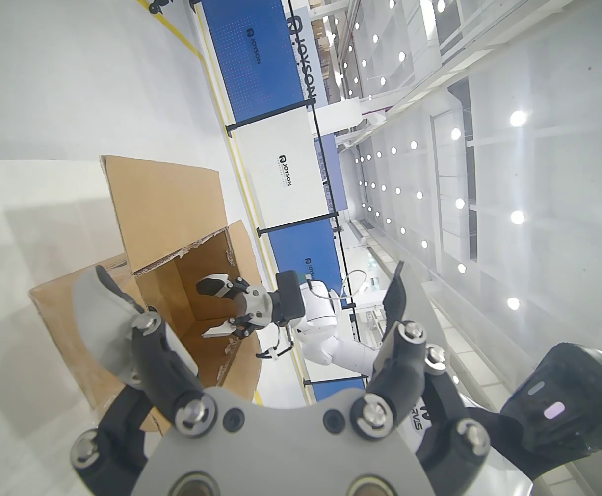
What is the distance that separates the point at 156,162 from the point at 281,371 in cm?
350.2

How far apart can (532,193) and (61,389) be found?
571.7 cm

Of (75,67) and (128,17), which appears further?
(128,17)

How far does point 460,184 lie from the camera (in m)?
5.30

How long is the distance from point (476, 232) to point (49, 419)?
6.50m

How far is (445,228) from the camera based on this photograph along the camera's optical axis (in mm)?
5986

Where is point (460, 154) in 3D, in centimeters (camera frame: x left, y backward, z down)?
(-343.7, -515.8, -200.8)

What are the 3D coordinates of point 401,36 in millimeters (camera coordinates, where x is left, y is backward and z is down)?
(-2389, -5501, -5017)

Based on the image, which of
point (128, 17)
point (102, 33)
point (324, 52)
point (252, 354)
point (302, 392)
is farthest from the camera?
point (324, 52)

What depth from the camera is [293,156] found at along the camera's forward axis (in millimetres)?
2968

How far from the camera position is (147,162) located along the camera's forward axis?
0.854ft

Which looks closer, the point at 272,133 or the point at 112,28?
the point at 112,28

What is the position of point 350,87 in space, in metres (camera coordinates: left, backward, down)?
(-1.486, -7.174, -4.842)

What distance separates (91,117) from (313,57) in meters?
4.26

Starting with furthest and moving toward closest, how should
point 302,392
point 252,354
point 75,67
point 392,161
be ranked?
point 392,161 → point 302,392 → point 75,67 → point 252,354

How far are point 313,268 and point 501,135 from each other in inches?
167.63

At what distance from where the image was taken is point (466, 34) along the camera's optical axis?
412.0 centimetres

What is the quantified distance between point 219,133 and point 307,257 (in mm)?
1925

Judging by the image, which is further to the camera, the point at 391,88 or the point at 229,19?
the point at 391,88

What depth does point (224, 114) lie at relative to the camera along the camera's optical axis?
2.93 meters

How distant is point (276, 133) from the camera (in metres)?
2.93

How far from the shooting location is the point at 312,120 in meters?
2.93

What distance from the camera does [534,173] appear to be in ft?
12.70
